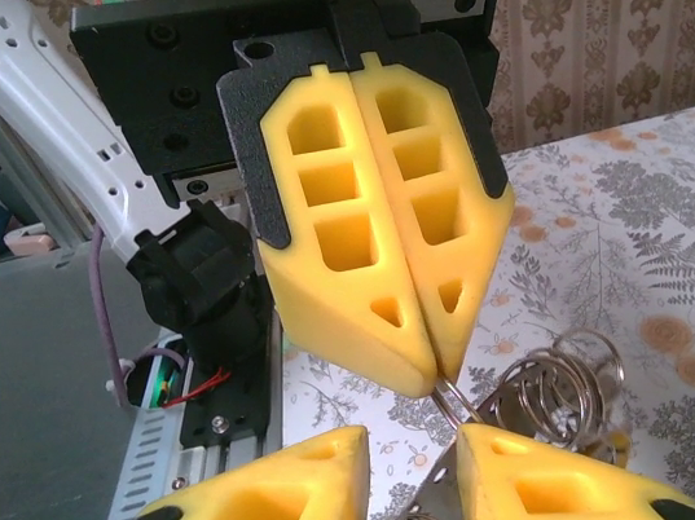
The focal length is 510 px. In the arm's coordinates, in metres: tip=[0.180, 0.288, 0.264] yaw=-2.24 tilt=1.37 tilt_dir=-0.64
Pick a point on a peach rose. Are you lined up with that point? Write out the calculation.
Peach rose: pixel (665, 334)
Where the gripper would land if lowered straight down: below the image
Gap right in the image: about 0.174 m
Gap up in the image: about 0.236 m
Image right, in the arm's axes = (cos(yaw), sin(yaw)) = (cos(-2.24), sin(-2.24)) = (-0.620, -0.784)
Image up, in the arm's axes = (-sin(yaw), cos(yaw)) = (0.784, -0.620)
Move = gap right * image right + gap up * image up = 0.174 * (-0.620, -0.784) + 0.236 * (0.784, -0.620) = (0.077, -0.283) m
Target = tip + move = (0.180, 0.288) + (0.077, -0.283) = (0.257, 0.005) m
Distance to move = sqrt(0.077^2 + (-0.283)^2) = 0.293 m
Lined up (within 0.02 m)? 0.293 >= 0.02, so no
